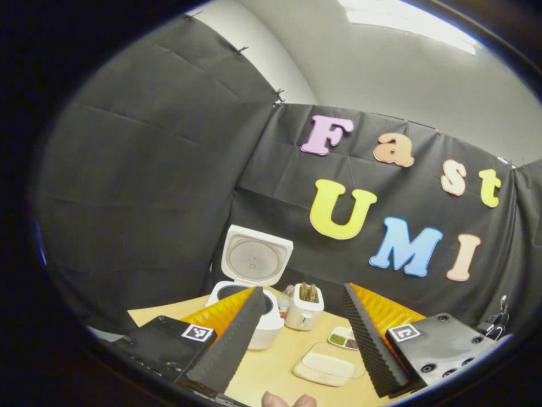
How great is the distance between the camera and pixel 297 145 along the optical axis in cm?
120.1

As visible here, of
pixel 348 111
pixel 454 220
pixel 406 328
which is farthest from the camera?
pixel 348 111

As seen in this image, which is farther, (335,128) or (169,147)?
(335,128)

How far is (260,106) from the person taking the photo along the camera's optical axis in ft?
4.138

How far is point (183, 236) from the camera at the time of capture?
1021 millimetres

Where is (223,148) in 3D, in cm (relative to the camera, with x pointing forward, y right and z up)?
(112.3, -32.8, 40.8)

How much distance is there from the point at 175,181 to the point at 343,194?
96.0 cm

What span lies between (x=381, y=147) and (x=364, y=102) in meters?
2.313

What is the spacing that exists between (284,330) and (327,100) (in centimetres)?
381.1

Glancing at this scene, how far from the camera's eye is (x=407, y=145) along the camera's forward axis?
817 millimetres

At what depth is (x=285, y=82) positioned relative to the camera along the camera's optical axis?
2.103 meters

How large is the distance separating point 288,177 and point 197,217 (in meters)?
0.659

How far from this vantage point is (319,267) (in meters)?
0.982

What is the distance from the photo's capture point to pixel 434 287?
59.7 centimetres

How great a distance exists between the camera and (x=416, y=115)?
1811mm

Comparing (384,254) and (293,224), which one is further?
(293,224)

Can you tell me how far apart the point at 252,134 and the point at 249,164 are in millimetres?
270

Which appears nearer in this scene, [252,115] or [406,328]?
[406,328]

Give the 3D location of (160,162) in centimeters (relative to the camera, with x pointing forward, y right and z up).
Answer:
(78.1, -57.9, 23.4)

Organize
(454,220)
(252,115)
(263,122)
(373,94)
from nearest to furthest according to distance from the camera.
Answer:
(454,220) < (252,115) < (263,122) < (373,94)

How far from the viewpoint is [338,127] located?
1086mm

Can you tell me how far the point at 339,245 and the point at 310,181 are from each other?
1.547 ft

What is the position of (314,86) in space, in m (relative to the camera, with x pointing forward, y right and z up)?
(2.613, 0.673, 2.454)
